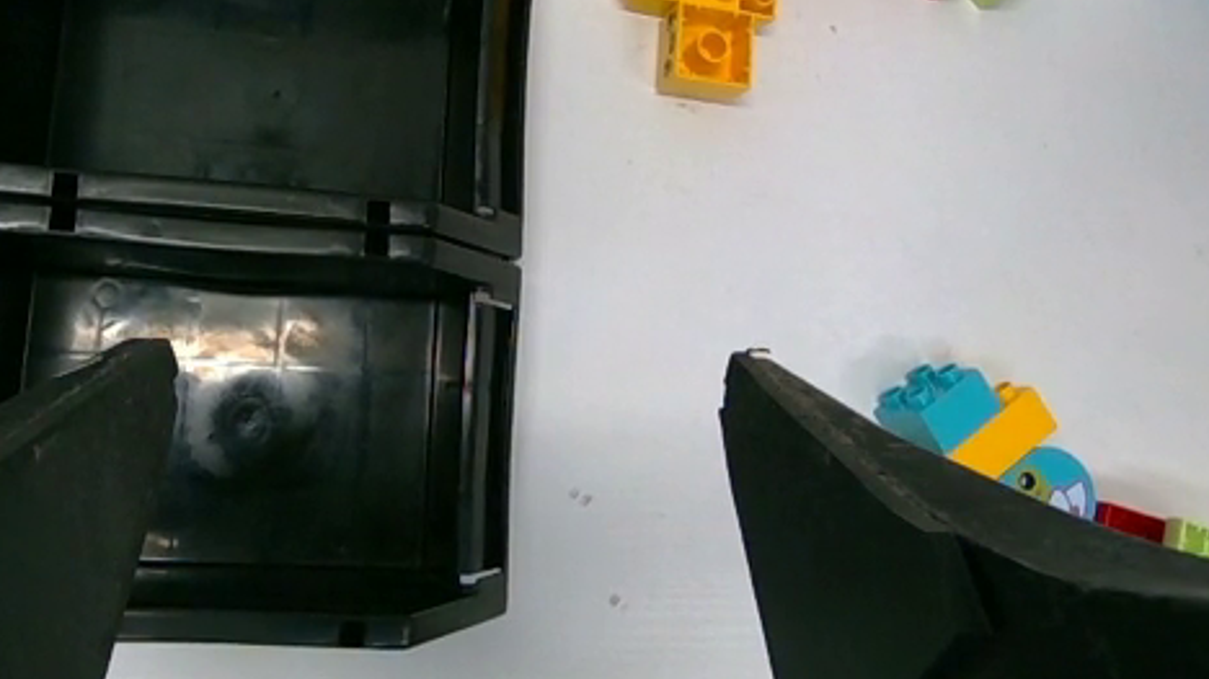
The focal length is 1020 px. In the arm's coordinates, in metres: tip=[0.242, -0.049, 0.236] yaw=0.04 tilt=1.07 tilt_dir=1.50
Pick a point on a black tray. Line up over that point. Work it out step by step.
Black tray: pixel (499, 122)
Where the gripper would land: (337, 410)
Error right in the picture ≈ 0.051 m
Error up in the picture ≈ 0.100 m
Picture right, in the arm's axes = (cos(yaw), sin(yaw)) = (cos(0.04), sin(0.04)) = (0.999, 0.040)
Picture up, in the arm's axes = (-sin(yaw), cos(yaw)) = (-0.040, 0.999)
Move = error right * picture right + error up * picture up = 0.051 * (0.999, 0.040) + 0.100 * (-0.040, 0.999) = (0.047, 0.102) m
New position = tip + move = (0.242, -0.049) + (0.047, 0.102) = (0.289, 0.053) m
Distance to move = sqrt(0.047^2 + 0.102^2) = 0.112 m
Already lined up (within 0.02 m)? 0.112 >= 0.02, so no
